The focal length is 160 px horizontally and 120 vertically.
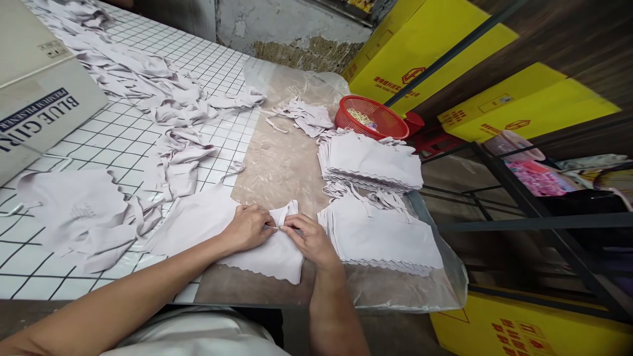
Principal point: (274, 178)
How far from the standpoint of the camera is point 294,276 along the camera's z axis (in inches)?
11.81

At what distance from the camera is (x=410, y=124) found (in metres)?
1.684

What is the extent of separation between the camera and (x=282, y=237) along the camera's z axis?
0.341 meters

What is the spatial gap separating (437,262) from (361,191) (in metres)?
0.276

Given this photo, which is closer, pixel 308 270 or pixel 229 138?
pixel 308 270

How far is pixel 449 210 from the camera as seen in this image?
1.823m

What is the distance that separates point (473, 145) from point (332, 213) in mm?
1593

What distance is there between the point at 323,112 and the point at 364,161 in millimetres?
344

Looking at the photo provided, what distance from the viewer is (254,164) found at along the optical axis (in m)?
0.430

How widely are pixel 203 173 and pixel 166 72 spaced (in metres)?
0.444

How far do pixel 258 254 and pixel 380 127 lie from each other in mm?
892

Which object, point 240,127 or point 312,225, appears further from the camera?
point 240,127

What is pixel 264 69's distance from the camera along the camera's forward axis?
2.420 feet

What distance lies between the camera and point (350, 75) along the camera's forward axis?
1.316m

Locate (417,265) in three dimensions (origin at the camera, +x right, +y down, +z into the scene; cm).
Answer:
(34.3, 27.6, 37.7)

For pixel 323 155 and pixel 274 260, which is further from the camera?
pixel 323 155

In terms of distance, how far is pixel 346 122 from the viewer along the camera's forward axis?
60.9 cm

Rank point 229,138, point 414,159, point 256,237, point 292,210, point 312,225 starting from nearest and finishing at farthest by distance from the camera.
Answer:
point 256,237, point 312,225, point 292,210, point 229,138, point 414,159

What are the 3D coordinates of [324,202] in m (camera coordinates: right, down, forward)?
(0.138, 0.085, 0.428)

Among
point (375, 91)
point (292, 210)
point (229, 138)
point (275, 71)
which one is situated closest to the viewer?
point (292, 210)

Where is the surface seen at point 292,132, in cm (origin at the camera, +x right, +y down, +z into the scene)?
(6.8, -22.1, 56.2)

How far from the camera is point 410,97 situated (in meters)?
1.287

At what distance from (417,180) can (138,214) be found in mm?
708
